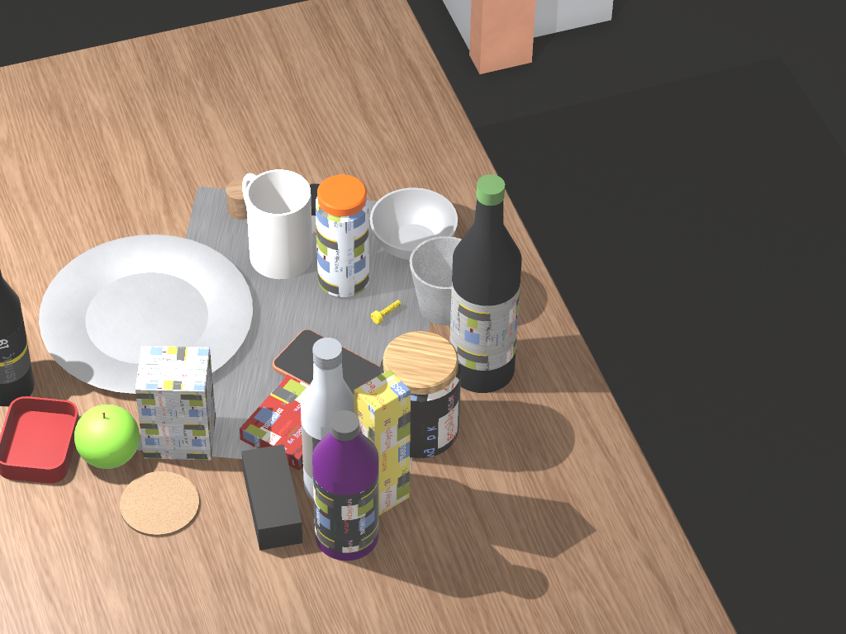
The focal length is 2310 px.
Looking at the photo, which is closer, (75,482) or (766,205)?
(75,482)

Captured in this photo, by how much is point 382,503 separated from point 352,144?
22.92 inches

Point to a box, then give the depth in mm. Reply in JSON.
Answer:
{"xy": [387, 433], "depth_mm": 2435}

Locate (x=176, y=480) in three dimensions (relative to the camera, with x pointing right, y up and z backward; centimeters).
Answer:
(-27.3, -18.1, -255.6)

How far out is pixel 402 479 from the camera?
251.4 centimetres

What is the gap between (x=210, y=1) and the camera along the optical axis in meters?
4.439

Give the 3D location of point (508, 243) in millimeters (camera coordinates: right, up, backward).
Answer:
(93, 80, -2505)

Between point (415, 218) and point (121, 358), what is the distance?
40.7 cm

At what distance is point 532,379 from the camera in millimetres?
2664

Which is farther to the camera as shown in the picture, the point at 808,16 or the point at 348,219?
the point at 808,16

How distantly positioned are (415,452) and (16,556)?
45.1 centimetres

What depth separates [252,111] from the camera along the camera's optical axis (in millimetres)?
2956

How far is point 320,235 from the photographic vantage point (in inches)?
105.41

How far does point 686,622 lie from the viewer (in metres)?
2.444

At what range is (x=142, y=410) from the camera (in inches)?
99.03

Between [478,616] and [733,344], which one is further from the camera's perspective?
[733,344]

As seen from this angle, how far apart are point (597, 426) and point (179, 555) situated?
0.496 metres

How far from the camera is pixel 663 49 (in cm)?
436.3
